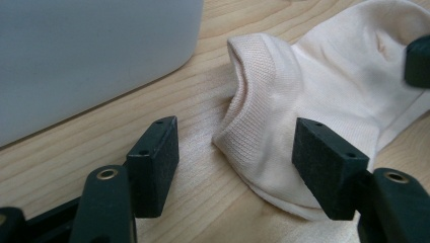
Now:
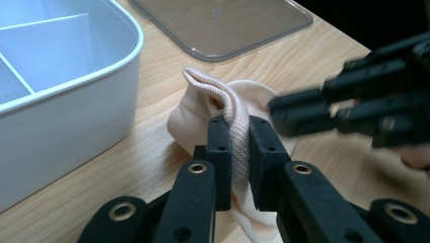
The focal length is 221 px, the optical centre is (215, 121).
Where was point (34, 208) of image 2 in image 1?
[84, 128]
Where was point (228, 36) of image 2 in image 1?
out of view
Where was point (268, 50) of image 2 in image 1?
out of view
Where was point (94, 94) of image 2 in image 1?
out of view
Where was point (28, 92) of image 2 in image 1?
out of view
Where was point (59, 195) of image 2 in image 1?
[109, 119]
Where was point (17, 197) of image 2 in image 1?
[66, 110]
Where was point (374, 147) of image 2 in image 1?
moved
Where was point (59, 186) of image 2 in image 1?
[110, 110]
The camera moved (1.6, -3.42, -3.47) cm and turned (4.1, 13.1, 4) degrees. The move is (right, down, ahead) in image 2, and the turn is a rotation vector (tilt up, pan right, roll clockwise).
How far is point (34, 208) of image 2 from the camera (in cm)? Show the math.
In image 1: (84, 128)
Lens distortion: small
Corrected for the turn = (84, 128) rotated by (-4.1, -13.1, -4) degrees = (4, 160)
Disparity in y = 160 - 208 = -48 px
Pixels from centre = 160 - 121 = 39 px
Depth = (focal length × move down - pixels from centre × move ahead) / disparity = (221 × (-3.42) - 39 × (-3.47)) / (-48) = (-755.82 - (-135.33)) / (-48) = -620.49 / (-48) = 12.9 cm
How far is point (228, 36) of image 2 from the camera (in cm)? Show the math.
In image 1: out of view, so can't triangulate
Depth by eye ≈ 29.6 cm
